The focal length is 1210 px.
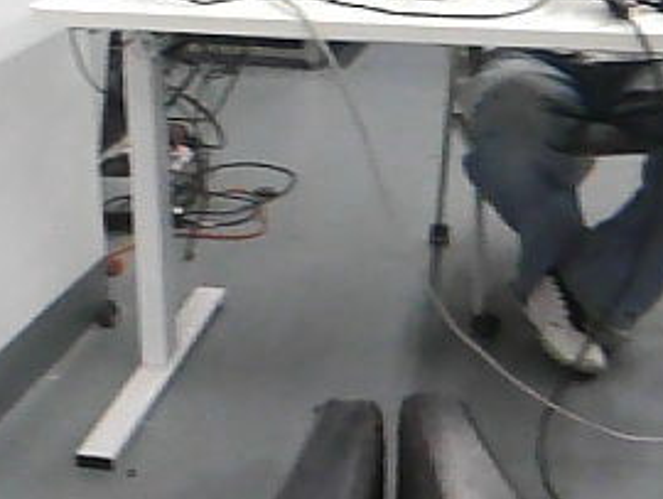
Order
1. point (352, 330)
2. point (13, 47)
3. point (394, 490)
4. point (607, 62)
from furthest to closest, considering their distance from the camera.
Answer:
point (352, 330) > point (607, 62) > point (13, 47) > point (394, 490)

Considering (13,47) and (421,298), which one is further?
(421,298)

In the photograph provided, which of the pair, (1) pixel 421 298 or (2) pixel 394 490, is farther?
(1) pixel 421 298

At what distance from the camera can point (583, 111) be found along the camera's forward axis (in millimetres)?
2223

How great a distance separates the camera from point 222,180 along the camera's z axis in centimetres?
333.6

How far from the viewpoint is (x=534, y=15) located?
5.628 ft

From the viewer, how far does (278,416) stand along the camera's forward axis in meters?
2.131

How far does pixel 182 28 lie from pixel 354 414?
1.654 m

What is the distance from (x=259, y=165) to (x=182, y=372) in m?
1.265

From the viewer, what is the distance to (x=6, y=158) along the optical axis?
2057mm

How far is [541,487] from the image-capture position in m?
1.916

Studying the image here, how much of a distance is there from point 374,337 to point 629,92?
2.273ft

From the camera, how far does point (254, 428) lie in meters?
2.085

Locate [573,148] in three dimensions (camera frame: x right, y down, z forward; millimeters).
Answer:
(437, -182, 2176)

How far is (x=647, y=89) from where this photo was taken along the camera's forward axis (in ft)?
7.170

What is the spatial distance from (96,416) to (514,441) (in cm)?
71.5

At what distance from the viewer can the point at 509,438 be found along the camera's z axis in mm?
2062

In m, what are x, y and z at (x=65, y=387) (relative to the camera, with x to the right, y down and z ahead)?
(-0.480, 0.247, 2.233)

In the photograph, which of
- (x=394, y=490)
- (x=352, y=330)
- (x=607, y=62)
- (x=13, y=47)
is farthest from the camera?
(x=352, y=330)

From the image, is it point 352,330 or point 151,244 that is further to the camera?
point 352,330

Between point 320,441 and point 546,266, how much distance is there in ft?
7.223

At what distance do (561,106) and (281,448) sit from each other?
2.575 feet

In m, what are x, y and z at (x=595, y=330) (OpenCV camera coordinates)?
(0.497, 0.153, 2.285)
